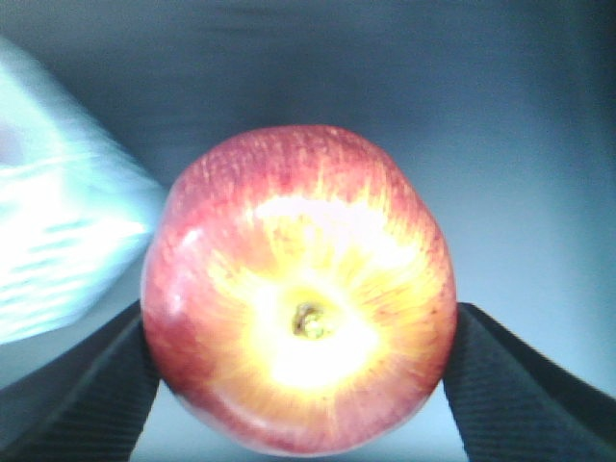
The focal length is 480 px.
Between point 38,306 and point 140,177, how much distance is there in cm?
12.9

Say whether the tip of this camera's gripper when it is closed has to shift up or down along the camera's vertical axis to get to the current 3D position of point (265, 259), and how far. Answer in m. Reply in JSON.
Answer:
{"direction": "up", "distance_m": 0.022}

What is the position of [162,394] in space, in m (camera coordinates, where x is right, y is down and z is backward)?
(-0.118, 0.139, -0.389)

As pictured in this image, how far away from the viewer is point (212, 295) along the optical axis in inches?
4.07

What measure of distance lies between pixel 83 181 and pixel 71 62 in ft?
0.724

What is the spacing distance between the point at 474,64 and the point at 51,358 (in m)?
0.423

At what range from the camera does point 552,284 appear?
33.2 centimetres

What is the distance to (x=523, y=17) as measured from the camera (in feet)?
1.187

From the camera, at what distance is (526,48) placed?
0.358 meters

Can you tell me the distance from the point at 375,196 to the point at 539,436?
0.176ft

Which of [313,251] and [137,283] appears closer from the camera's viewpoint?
[313,251]

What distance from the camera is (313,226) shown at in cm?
10.1

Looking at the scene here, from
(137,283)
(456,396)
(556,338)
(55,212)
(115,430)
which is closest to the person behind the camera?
(115,430)

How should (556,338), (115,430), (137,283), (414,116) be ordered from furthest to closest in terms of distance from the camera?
(137,283) > (414,116) > (556,338) > (115,430)

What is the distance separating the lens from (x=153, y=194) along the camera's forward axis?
40.4cm

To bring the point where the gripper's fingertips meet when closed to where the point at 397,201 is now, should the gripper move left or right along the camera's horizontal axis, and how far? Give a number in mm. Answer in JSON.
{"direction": "right", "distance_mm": 20}

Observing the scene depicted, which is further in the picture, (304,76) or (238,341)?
(304,76)

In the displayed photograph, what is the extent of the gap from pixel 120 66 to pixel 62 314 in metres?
0.224

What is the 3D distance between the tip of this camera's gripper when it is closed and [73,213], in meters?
0.225

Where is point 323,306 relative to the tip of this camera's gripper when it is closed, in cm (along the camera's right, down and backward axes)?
(0.3, -1.1, 1.5)

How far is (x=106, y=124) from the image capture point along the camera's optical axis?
17.03 inches

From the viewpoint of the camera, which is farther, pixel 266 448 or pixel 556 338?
pixel 556 338

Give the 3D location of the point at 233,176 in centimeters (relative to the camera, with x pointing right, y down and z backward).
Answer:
(-1.7, -1.0, -10.8)

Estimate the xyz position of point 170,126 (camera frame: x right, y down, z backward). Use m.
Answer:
(-0.120, -0.084, -0.418)

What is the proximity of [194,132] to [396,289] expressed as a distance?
34.1cm

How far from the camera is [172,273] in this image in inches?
4.16

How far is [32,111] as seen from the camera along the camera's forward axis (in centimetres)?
26.7
